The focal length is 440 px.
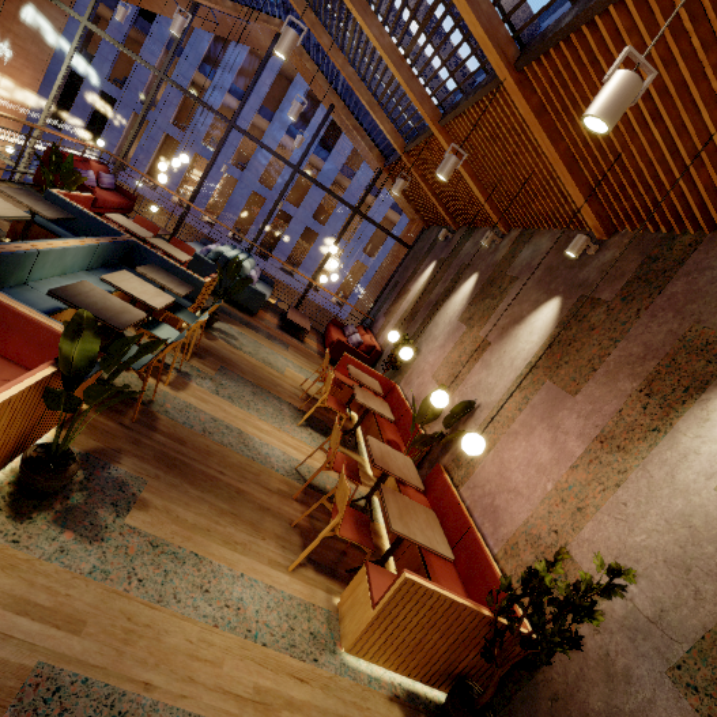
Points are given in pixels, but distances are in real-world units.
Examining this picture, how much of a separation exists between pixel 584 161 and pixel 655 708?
4648mm

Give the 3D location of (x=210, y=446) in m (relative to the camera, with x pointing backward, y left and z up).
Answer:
(-4.36, 1.50, -0.89)

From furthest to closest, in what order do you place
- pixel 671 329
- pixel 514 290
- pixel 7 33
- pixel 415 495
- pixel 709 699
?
pixel 7 33 → pixel 514 290 → pixel 415 495 → pixel 671 329 → pixel 709 699

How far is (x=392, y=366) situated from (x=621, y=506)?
5.36m

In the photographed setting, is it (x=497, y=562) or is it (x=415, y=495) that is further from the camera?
(x=415, y=495)

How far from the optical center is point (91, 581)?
2.50 meters

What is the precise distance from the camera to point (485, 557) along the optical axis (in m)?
3.99

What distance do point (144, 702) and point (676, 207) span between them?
17.8ft

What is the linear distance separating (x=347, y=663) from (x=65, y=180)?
729 centimetres

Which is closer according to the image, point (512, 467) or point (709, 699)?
point (709, 699)

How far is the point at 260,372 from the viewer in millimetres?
6976

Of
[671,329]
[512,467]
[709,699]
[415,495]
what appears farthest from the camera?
[415,495]

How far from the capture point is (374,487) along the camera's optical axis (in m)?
4.82

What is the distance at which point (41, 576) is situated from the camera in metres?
2.36

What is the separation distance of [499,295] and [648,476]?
12.8 feet

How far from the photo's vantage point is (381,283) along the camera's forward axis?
14.2 metres

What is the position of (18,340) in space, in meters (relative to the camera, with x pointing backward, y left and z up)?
(-3.00, 2.38, 0.12)

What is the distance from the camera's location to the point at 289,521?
4.07 m

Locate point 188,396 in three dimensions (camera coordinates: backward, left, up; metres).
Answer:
(-4.97, 1.96, -0.44)

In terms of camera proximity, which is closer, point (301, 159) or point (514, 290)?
point (514, 290)

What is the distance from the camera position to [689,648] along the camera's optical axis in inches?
97.5

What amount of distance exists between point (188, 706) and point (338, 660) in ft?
3.72

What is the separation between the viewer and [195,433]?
14.5 feet
